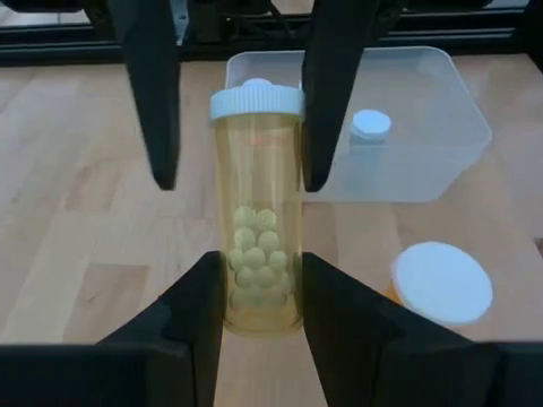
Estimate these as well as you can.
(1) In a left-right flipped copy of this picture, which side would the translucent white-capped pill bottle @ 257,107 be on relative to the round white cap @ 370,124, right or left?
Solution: right
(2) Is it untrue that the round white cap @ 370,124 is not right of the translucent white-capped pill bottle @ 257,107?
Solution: yes
